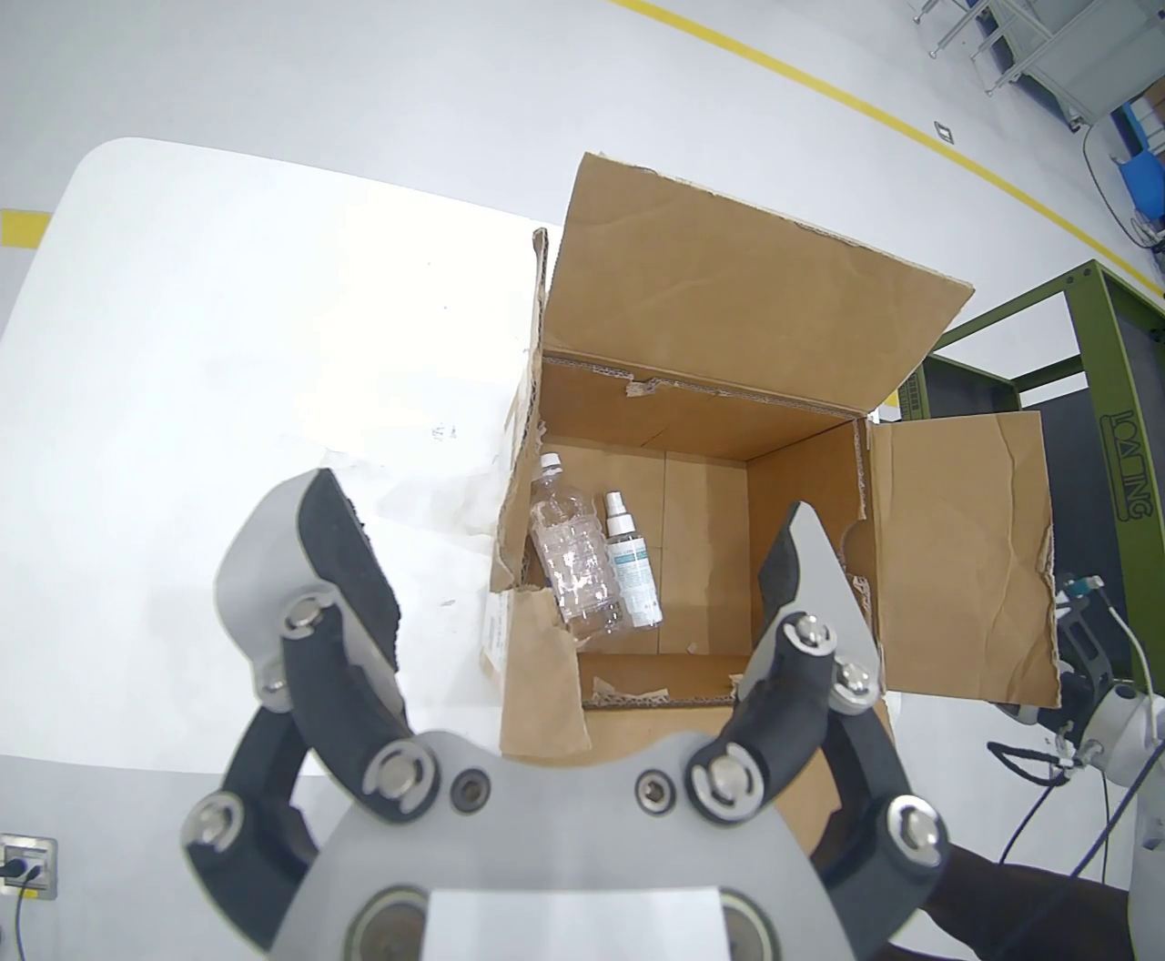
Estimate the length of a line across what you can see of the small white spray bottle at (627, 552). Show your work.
True size: about 13.8 cm
Edges: (610, 492), (648, 627)
Size in pixels = sqrt((648 - 610)^2 + (627 - 492)^2) = 140 px
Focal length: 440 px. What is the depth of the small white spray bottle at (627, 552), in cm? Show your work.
Depth = focal length * true size / size in pixels = 440 * 13.8 / 140 = 43.4 cm
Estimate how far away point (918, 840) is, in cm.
6.0
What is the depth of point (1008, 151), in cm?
228.9
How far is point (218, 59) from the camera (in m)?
1.055
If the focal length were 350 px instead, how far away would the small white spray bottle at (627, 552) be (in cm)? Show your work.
Depth = focal length * true size / size in pixels = 350 * 13.8 / 140 = 34.5 cm
